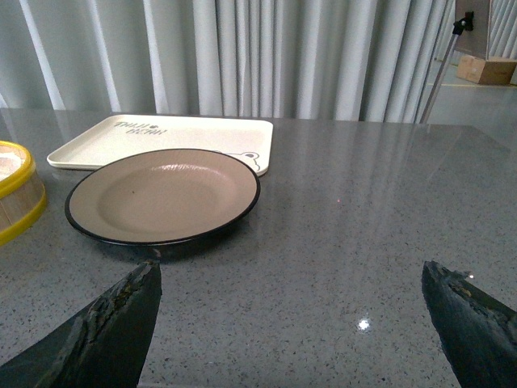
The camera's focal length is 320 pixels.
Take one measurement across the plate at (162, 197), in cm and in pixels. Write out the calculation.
Physical span ~ 21.8 cm
Edge pixels: (65, 205), (259, 189)
Apparent span = sqrt((259 - 65)**2 + (205 - 189)**2) = 195 px
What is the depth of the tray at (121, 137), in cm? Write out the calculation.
Physical span ~ 37.7 cm
Edge pixels: (70, 140), (269, 148)
Apparent span = sqrt((269 - 70)**2 + (148 - 140)**2) = 199 px
Distance from the camera = focal length * physical span / apparent span = 320 * 37.7 / 199 = 60.6 cm
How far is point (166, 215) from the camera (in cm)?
38.6
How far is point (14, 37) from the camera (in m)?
0.75
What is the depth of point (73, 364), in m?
0.06
